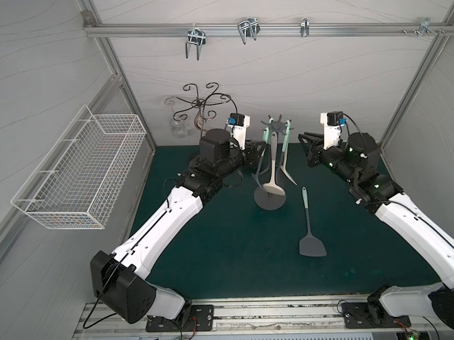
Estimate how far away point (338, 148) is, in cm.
60.6
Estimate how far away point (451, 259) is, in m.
0.424
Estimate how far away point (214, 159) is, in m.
0.538
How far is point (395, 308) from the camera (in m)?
0.609
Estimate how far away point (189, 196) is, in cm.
50.4
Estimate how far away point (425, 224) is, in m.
0.466
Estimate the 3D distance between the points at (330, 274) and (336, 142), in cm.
49.9
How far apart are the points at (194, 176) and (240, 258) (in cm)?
46.3
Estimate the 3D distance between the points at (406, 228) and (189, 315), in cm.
61.9
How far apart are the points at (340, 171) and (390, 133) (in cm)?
77.5
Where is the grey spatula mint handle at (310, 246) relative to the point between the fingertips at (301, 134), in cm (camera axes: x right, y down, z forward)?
6.5, 38.3, 19.3
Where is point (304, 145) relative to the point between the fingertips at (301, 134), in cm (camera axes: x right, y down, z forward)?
0.3, 3.4, -2.3
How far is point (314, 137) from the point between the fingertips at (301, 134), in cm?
6.3
